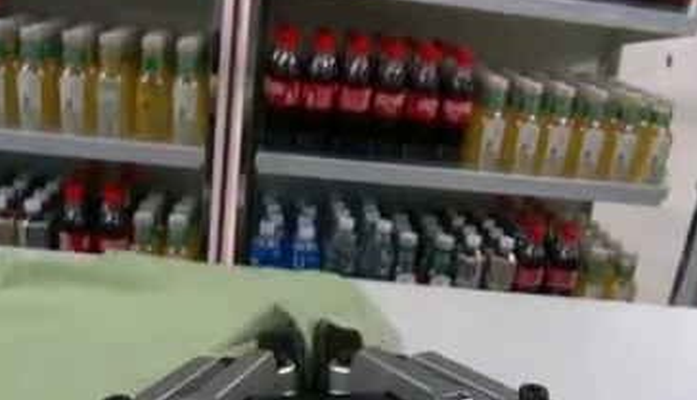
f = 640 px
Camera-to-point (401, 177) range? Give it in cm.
129 cm
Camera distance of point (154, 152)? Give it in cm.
123 cm
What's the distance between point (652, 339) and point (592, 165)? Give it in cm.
99 cm
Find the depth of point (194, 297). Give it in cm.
41 cm
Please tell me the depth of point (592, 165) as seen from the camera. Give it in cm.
137 cm
